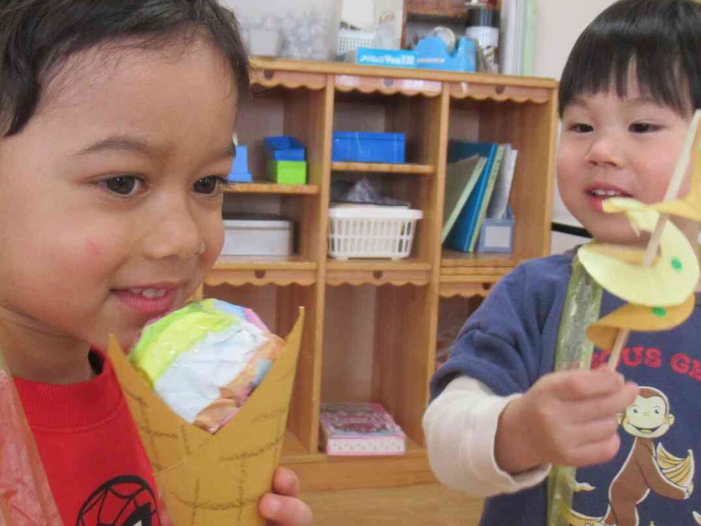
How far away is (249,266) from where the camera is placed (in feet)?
8.05

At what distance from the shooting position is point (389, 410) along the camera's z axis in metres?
2.97

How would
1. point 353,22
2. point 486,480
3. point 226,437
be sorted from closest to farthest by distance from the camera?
point 226,437, point 486,480, point 353,22

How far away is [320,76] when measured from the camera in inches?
96.4

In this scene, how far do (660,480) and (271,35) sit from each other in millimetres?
1836

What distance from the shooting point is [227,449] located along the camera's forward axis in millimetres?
615

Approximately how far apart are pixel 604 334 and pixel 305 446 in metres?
2.18

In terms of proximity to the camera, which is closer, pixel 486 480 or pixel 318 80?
pixel 486 480

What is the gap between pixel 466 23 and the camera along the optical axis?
113 inches

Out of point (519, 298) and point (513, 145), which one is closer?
point (519, 298)

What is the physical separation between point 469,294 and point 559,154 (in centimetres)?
168

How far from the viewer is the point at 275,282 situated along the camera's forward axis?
98.1 inches

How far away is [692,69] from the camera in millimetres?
947

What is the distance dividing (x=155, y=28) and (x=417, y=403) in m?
2.20

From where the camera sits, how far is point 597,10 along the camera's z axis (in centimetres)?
284

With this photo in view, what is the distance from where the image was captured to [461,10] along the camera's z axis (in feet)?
9.25

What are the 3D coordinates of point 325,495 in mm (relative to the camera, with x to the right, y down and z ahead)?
(-74, 675, 2597)

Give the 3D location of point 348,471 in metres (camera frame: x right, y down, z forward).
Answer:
(-0.01, 0.62, 2.64)

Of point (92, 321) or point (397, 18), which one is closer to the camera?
point (92, 321)

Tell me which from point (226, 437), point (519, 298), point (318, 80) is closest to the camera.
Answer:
point (226, 437)

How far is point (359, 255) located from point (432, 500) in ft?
2.45

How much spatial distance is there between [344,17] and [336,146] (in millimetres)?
608

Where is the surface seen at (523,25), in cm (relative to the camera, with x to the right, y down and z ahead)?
(55, -75, 276)
